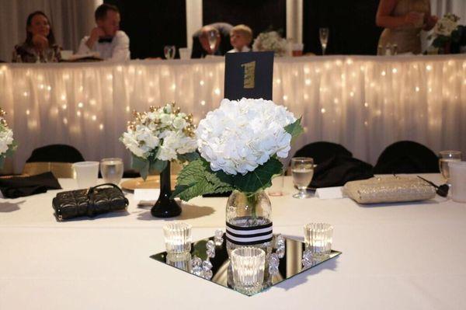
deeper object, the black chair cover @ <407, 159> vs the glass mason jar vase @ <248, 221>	the black chair cover
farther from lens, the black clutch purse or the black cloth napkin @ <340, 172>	the black cloth napkin
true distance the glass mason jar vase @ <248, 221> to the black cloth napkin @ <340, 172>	0.8 metres
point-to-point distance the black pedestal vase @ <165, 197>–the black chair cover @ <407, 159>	1.5 metres
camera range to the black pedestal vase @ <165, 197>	2.1 metres
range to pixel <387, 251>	1.8 metres
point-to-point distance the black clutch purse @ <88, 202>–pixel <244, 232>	0.6 metres
